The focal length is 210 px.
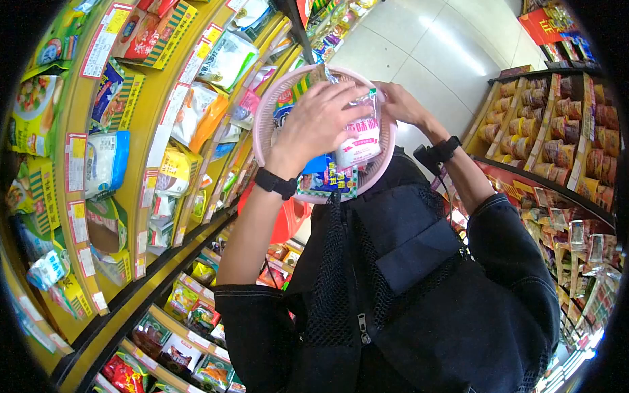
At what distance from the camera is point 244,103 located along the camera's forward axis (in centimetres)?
62.9

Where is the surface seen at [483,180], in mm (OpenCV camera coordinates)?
(309, -31, 287)

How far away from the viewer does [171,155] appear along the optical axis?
0.433 metres

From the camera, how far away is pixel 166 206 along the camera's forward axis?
52.7 cm

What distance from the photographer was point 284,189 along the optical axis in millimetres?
303

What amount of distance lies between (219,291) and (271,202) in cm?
16.9

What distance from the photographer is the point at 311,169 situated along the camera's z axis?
1.506ft

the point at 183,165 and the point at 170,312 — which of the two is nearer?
the point at 183,165

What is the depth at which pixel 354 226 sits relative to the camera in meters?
0.341

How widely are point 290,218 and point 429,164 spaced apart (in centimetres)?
76.1

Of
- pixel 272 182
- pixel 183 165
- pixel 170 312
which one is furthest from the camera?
pixel 170 312

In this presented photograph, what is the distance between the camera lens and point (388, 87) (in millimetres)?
342

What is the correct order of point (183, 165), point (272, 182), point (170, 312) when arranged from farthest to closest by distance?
point (170, 312)
point (183, 165)
point (272, 182)

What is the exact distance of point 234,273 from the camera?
0.287 m

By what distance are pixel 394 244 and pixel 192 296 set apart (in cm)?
82.7

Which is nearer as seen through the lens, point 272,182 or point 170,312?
point 272,182

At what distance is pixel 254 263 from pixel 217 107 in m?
0.353

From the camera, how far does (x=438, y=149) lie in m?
0.337

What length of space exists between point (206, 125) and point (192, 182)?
192 mm

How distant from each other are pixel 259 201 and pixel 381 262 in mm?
192

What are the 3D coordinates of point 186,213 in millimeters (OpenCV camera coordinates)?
(-438, 56, 617)

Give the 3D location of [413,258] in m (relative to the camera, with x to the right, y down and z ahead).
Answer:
(0.140, 0.087, 0.262)
